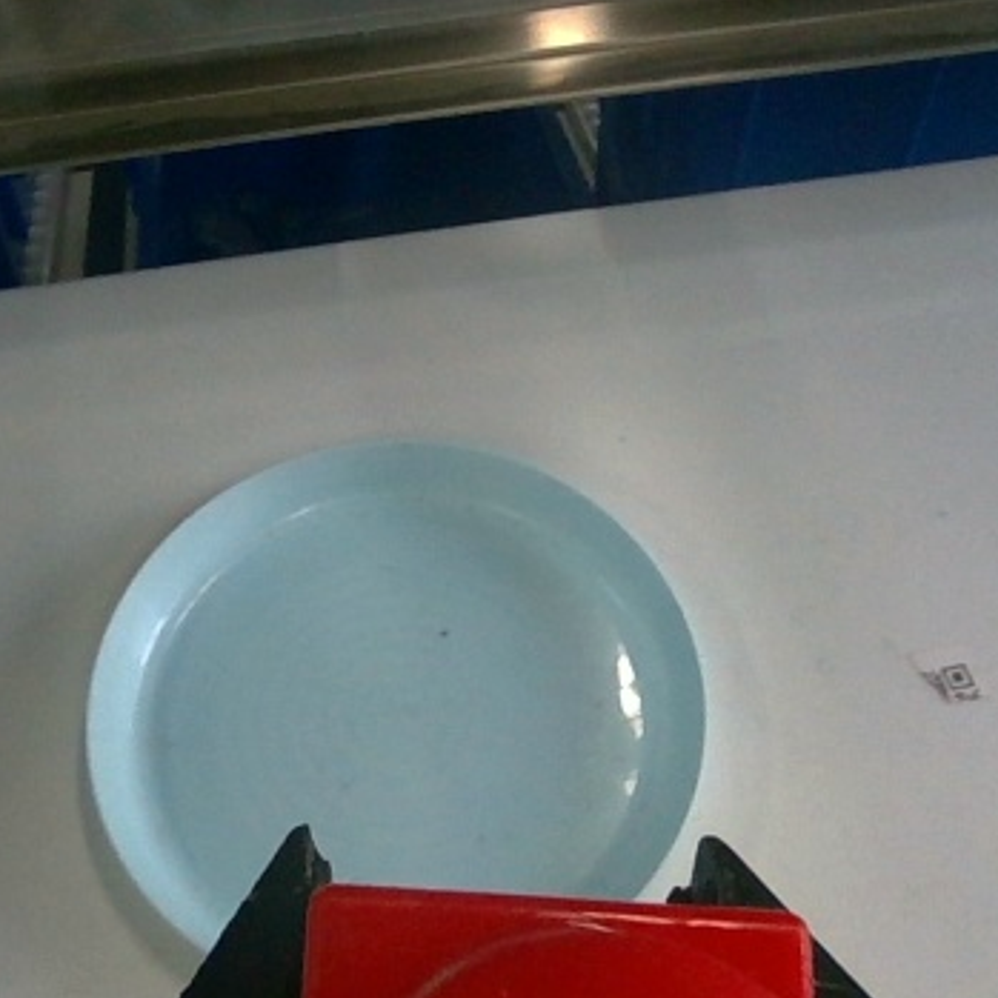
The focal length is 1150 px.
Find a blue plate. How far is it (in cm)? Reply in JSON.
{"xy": [407, 650], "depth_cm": 36.5}
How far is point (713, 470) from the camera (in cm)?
40.3
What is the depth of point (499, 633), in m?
0.367
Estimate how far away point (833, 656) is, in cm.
36.3
